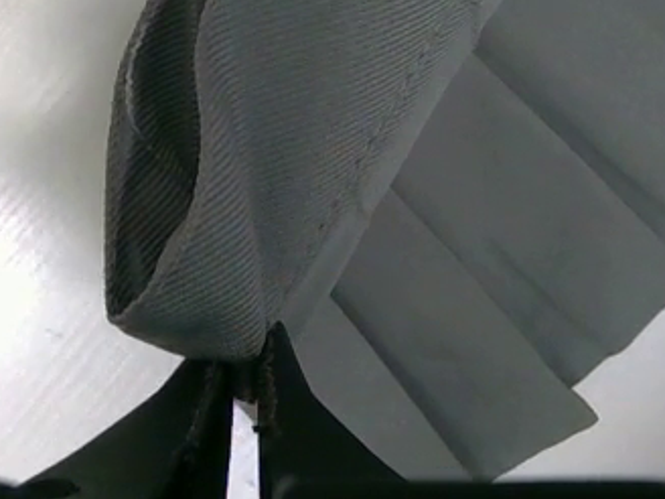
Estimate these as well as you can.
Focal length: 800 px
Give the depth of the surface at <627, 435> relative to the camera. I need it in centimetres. About 36.7 centimetres.
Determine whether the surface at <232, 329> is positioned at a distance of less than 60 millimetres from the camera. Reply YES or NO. NO
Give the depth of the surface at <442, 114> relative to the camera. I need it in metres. Somewhere near 0.303 metres.
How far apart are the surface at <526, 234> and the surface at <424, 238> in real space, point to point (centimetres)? It comes to 4.2 centimetres.
